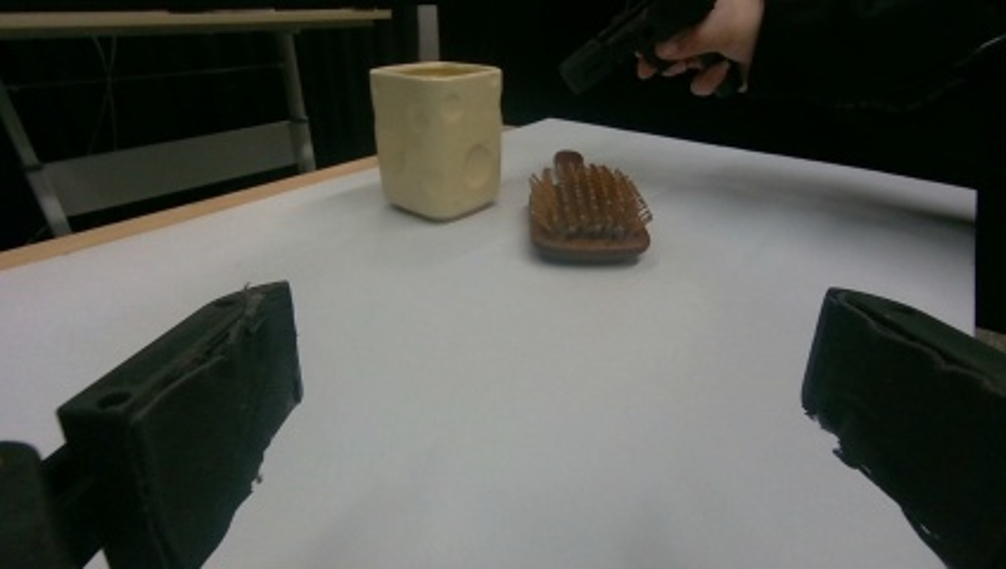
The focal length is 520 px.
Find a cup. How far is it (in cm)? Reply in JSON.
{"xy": [437, 119], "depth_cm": 36.7}
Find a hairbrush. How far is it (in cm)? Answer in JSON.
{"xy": [591, 216], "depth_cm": 34.7}
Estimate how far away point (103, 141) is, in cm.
165.7
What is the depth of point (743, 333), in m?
0.279
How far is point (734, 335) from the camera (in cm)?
27.8
